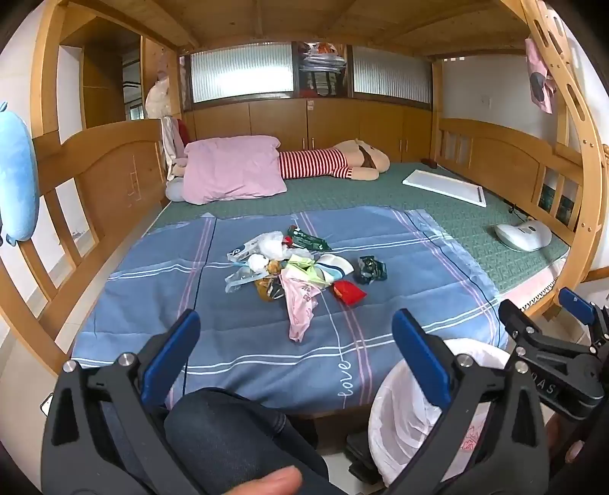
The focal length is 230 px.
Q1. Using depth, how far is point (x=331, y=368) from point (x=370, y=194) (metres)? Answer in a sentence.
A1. Measured in 3D, the distance from point (x=331, y=368) to point (x=370, y=194) is 0.88 metres.

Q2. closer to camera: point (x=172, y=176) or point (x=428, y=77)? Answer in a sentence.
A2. In the depth comparison of point (x=172, y=176) and point (x=428, y=77), the closer one is point (x=172, y=176).

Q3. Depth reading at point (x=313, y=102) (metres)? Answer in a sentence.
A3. The image puts point (x=313, y=102) at a depth of 1.39 metres.

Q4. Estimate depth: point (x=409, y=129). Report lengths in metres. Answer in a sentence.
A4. The image puts point (x=409, y=129) at a depth of 1.54 metres.

